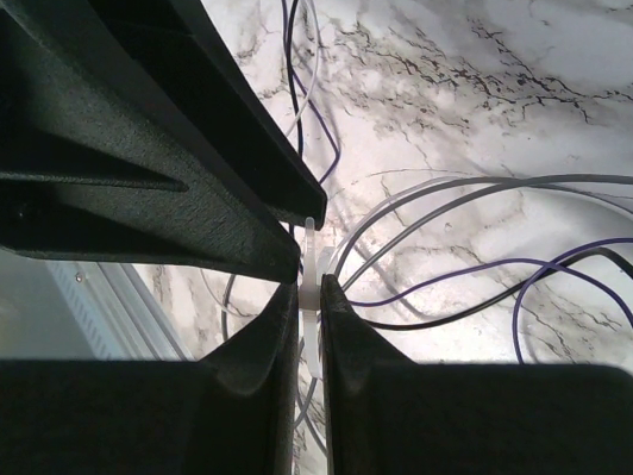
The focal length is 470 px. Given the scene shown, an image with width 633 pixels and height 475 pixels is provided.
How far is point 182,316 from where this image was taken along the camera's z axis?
361 mm

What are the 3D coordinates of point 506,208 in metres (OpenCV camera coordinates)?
(0.082, -0.012, 0.201)

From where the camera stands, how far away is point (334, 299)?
0.121m

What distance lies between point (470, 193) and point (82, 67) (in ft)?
0.546

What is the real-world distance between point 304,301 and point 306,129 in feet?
0.547

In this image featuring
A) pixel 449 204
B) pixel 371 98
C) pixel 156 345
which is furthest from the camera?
pixel 156 345

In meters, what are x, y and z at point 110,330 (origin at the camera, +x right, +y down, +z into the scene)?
(-0.194, 0.087, 0.441)

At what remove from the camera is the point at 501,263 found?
0.204 metres

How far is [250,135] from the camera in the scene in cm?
13.2

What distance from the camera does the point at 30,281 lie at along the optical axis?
0.569 m

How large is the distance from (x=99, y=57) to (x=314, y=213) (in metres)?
0.071

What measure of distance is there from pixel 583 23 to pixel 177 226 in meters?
0.169

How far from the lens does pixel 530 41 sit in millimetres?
189

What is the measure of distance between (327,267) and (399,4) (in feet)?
0.461

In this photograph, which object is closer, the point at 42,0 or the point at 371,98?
the point at 42,0

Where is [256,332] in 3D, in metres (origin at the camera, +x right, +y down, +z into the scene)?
(-0.012, 0.019, 0.096)

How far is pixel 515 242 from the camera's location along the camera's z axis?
7.85 inches

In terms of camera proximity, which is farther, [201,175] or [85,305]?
[85,305]

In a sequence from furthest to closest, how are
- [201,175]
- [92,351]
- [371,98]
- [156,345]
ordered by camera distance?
[92,351]
[156,345]
[371,98]
[201,175]

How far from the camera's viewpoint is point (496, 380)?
0.107 feet

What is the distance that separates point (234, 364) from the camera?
0.258 feet

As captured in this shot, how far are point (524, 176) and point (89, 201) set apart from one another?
16.5cm

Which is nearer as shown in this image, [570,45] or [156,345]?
[570,45]
